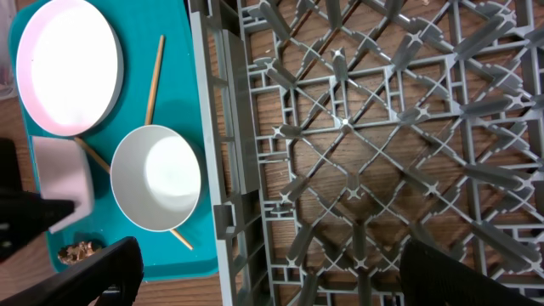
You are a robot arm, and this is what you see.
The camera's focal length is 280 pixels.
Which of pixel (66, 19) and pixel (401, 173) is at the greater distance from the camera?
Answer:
Pixel (66, 19) is more distant.
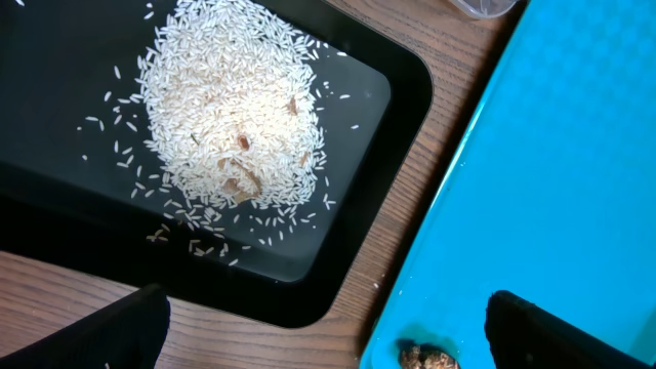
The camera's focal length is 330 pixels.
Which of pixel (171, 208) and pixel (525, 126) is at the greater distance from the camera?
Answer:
Pixel (525, 126) is more distant.
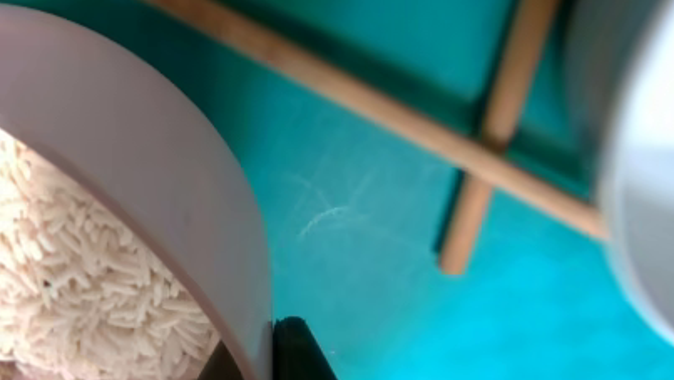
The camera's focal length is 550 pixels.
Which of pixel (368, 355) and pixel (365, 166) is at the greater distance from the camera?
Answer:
Pixel (368, 355) is more distant.
